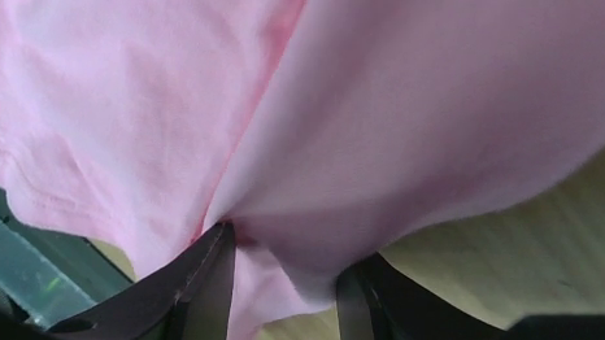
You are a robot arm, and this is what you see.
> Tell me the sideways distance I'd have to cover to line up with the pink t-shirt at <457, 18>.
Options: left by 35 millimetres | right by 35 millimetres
right by 35 millimetres
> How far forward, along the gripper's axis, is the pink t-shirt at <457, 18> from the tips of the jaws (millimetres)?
5 millimetres.
